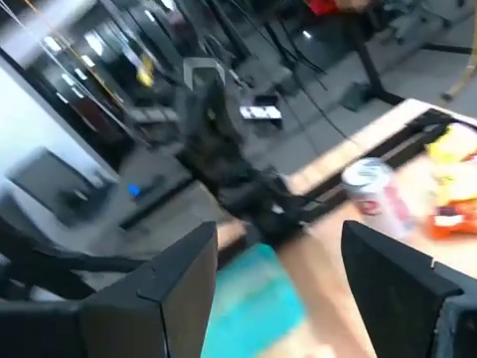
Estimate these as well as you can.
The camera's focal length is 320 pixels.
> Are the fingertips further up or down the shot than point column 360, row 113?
down
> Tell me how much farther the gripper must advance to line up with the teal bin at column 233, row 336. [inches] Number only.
9.4
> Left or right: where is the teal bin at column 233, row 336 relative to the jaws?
left
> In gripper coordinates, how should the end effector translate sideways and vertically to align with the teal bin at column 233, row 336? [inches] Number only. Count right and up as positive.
(-1.5, -11.8)
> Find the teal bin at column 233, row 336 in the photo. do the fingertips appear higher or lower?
higher
